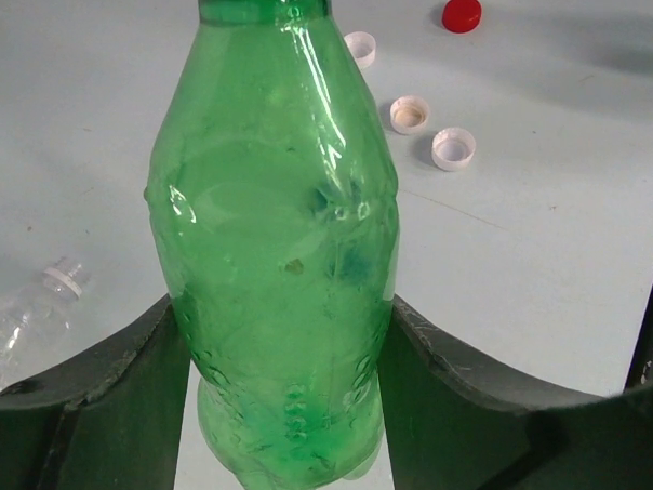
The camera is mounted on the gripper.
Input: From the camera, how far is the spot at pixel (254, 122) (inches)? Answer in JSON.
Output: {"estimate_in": 3.3}
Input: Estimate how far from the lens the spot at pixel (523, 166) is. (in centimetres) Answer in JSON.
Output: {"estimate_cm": 35.6}
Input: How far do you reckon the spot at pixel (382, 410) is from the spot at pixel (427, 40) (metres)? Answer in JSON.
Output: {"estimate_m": 0.364}
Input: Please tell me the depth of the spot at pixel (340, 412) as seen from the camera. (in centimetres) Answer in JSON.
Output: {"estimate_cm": 11.8}
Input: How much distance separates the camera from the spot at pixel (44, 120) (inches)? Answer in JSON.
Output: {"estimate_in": 16.9}
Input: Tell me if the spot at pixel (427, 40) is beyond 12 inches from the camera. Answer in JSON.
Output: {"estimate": true}
